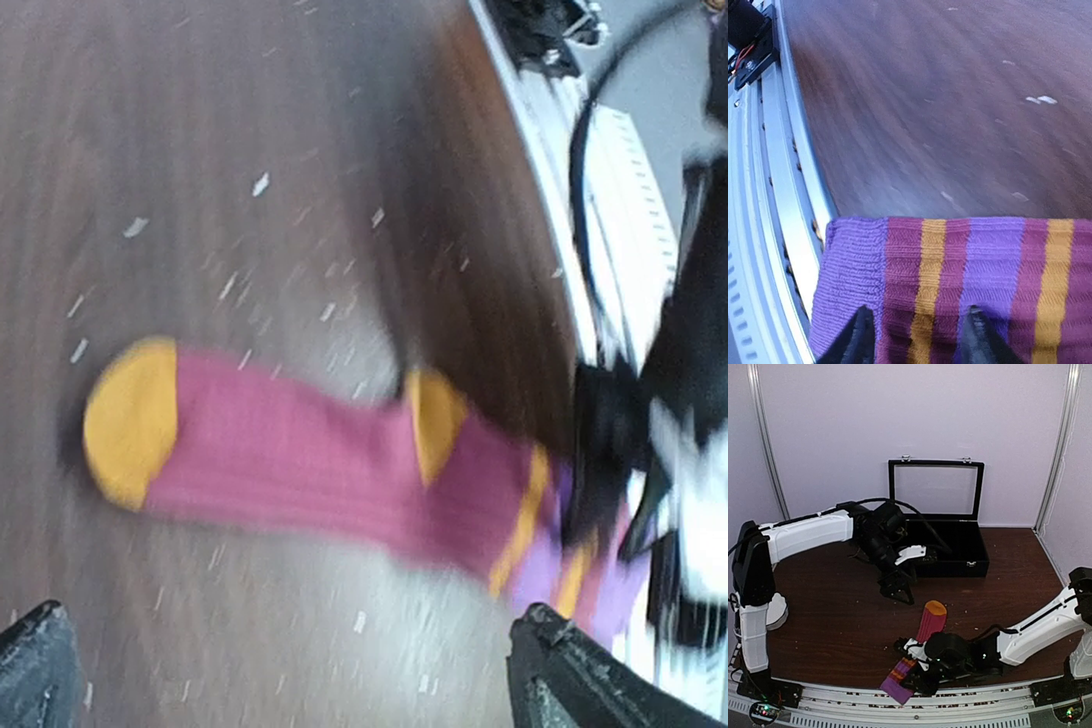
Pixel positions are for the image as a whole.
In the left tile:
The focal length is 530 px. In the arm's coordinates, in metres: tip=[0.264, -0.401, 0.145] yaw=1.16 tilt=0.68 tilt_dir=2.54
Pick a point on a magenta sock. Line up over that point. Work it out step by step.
Magenta sock: pixel (291, 463)
Going straight down, the gripper lands at: (246, 559)
Offset right in the image ≈ 0.019 m
Offset up in the image ≈ 0.044 m
Image right, in the arm's axes = (cos(yaw), sin(yaw)) = (cos(1.16), sin(1.16)) = (0.399, 0.917)
Image up, in the arm's axes = (-sin(yaw), cos(yaw)) = (-0.917, 0.399)
Move = offset right * image right + offset up * image up = 0.019 * (0.399, 0.917) + 0.044 * (-0.917, 0.399) = (-0.033, 0.035) m
Goal = tip + move = (0.264, -0.401) + (-0.033, 0.035) = (0.231, -0.366) m
Distance to move = sqrt((-0.033)^2 + 0.035^2) = 0.048 m
Already lined up (within 0.02 m)? 0.048 >= 0.02, so no
